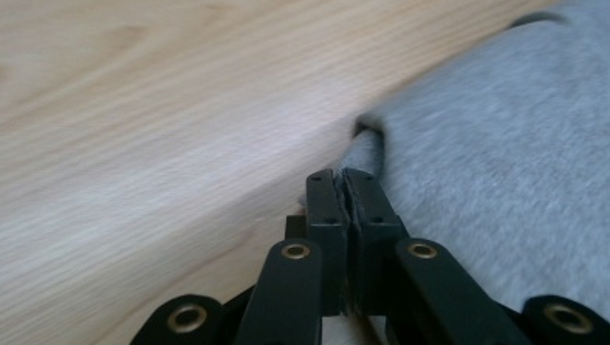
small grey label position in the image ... can't see any small grey label
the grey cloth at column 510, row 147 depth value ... 132 mm
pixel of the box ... box not visible
